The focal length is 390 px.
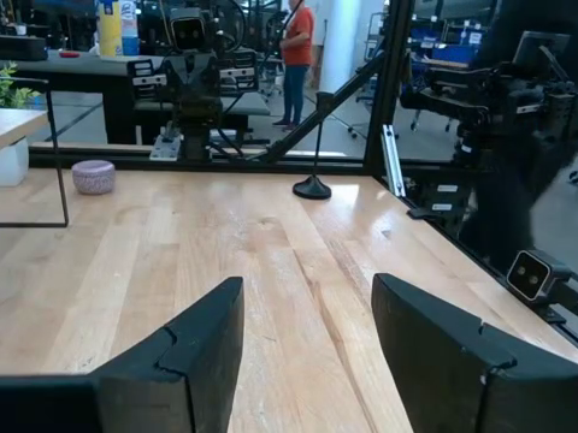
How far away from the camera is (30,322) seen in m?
0.326

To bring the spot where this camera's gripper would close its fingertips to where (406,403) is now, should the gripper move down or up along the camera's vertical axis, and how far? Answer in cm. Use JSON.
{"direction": "down", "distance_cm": 2.1}

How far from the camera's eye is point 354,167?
0.819 metres

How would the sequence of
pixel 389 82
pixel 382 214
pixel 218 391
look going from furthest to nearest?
pixel 389 82 > pixel 382 214 > pixel 218 391

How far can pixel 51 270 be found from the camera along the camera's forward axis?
40.0 centimetres

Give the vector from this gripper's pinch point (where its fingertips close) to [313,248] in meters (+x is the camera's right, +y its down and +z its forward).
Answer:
(0.027, 0.021, 0.398)

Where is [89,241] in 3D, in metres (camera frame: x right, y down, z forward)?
(-0.244, 0.030, 0.464)

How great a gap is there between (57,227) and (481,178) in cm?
82.2

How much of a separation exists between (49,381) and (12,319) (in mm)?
374

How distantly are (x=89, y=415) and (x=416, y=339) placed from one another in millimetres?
65

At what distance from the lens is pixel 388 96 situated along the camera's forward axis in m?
0.763

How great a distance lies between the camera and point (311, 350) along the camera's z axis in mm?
335

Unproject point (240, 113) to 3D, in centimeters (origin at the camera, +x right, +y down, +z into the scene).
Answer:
(-13.6, -28.4, 107.4)

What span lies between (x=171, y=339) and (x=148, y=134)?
109.0 centimetres

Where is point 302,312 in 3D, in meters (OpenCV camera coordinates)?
(0.013, 0.094, 0.383)

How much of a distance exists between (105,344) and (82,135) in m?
0.910

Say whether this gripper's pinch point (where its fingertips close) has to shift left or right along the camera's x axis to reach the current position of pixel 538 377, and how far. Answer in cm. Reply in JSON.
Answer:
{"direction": "right", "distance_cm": 2.9}

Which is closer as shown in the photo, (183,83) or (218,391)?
(218,391)

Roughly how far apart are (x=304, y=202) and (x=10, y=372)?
45.9 centimetres

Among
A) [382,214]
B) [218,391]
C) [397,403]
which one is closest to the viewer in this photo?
[218,391]

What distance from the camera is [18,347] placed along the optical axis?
0.982ft

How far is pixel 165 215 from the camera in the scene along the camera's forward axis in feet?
1.802

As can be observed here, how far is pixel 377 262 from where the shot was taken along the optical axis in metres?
0.489

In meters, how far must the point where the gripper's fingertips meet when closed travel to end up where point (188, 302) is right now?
0.294

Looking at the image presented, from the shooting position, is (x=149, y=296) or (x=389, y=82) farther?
(x=389, y=82)

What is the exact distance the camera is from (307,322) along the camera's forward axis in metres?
0.369

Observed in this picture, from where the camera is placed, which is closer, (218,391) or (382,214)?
(218,391)
